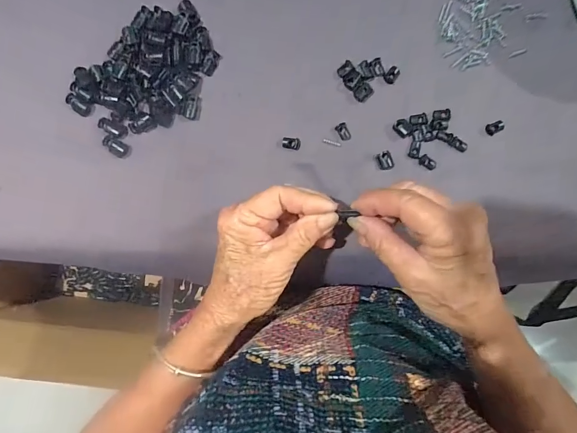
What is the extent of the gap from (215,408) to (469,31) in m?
0.353

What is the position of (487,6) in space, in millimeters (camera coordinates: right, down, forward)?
(170, -179, 312)

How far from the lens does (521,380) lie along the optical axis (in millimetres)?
240

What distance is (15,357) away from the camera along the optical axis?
1.735 feet

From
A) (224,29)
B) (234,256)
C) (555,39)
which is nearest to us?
(234,256)

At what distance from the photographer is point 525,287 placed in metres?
0.806

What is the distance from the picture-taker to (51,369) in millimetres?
540

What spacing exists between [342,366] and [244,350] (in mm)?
73

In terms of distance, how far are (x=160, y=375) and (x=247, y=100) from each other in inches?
22.16

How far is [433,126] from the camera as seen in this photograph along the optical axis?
0.316 m

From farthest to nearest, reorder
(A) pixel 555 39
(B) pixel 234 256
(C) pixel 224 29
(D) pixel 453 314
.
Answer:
(C) pixel 224 29
(A) pixel 555 39
(B) pixel 234 256
(D) pixel 453 314

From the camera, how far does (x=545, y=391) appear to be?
24.0 cm

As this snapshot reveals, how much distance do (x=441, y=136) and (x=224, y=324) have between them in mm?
236

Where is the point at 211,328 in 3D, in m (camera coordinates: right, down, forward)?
(-0.055, 0.079, 0.258)

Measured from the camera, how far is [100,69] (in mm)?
308

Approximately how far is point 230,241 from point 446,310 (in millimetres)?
148

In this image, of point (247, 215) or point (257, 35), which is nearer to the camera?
point (247, 215)

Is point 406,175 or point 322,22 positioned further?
point 322,22

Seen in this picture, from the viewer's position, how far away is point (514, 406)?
250 millimetres

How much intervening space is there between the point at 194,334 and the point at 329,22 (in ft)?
2.003

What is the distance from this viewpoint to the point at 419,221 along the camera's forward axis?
224mm

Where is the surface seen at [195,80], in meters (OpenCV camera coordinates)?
(-0.079, -0.117, 0.313)

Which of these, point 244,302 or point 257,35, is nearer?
point 244,302
